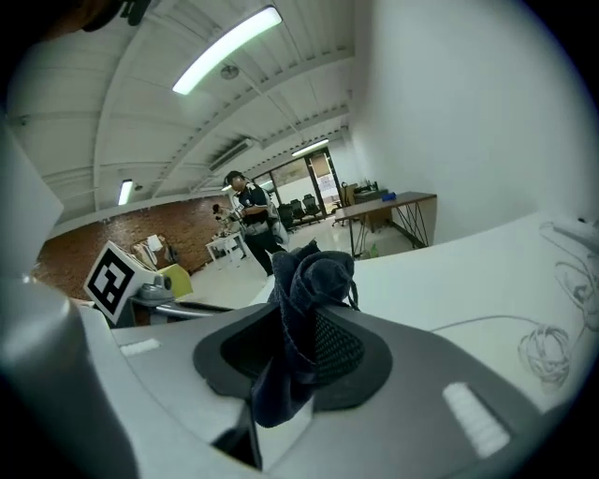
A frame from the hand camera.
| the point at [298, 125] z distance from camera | 3055 millimeters |
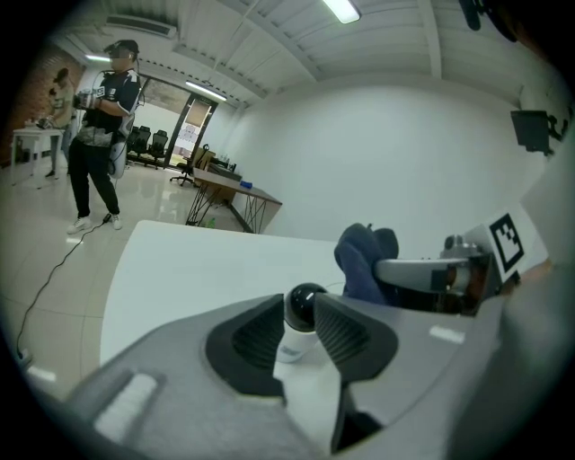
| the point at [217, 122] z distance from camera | 3278 millimeters |
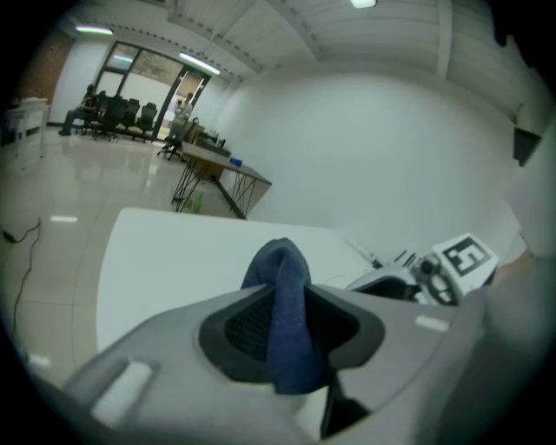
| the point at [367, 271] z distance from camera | 575 millimeters |
